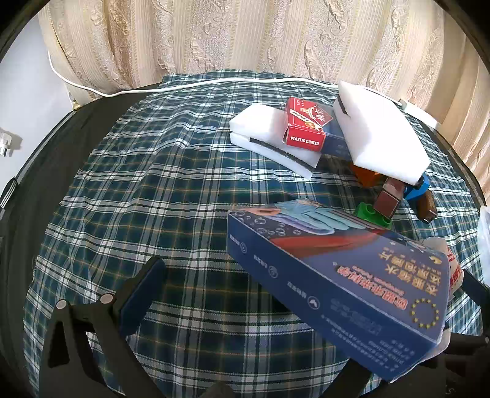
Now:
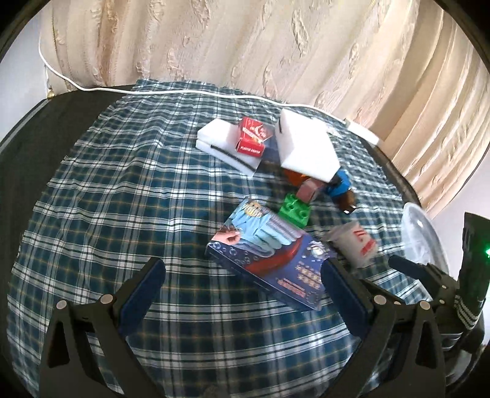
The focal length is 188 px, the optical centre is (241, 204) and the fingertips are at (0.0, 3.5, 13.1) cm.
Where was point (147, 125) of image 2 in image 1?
[171, 123]
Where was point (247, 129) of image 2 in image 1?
[297, 111]
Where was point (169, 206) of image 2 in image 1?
[192, 230]
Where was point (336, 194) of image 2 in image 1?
[413, 196]
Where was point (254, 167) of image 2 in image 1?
[312, 164]
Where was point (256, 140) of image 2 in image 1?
[311, 125]
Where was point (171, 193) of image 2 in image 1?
[197, 211]
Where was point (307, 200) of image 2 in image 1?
[388, 215]
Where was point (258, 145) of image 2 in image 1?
[315, 133]
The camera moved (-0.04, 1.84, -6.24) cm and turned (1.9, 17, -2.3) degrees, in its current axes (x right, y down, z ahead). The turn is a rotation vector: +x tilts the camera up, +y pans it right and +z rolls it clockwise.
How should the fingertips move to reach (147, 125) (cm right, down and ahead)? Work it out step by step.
Same point in image 1: (171, 123)
Lens distortion: too large to triangulate
Depth by eye: about 24.6 cm
Right of the camera: about -14.6 cm
Down from the camera: about -12.2 cm
Offset = (right, down, depth) - fingertips = (-14.6, -12.2, 24.6) - (0.0, 3.5, 13.1) = (-14.6, -15.7, 11.5) cm
Between the fingers? no
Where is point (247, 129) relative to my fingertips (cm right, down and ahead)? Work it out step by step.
Same point in image 1: (297, 111)
Lens distortion: too large to triangulate
Depth by eye: about 20.4 cm
Right of the camera: about 0.7 cm
Down from the camera: about -8.7 cm
Offset = (right, down, depth) - fingertips = (0.7, -8.7, 20.4) - (0.0, 3.5, 13.1) = (0.7, -12.2, 7.3) cm
Between the fingers? no
